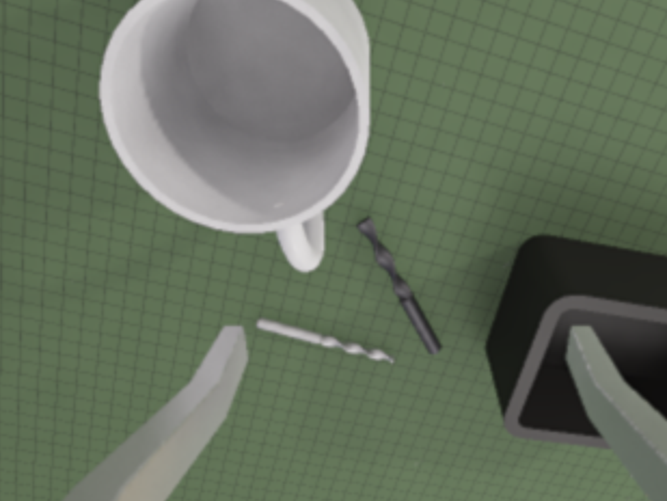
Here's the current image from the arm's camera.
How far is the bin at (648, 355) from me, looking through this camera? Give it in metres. 0.355 meters
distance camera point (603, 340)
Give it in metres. 0.352 meters
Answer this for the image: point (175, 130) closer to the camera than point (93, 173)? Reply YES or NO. YES
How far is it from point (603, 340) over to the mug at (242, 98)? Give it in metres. 0.243 meters
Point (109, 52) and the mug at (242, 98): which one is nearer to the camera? Point (109, 52)
